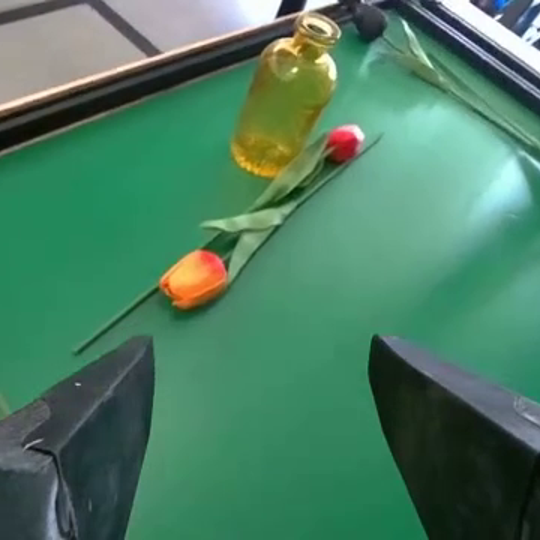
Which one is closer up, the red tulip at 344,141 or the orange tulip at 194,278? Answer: The orange tulip is nearer the lens.
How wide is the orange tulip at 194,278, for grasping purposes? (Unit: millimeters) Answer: About 45 mm across.
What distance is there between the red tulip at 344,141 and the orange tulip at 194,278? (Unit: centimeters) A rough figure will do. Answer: 22 cm
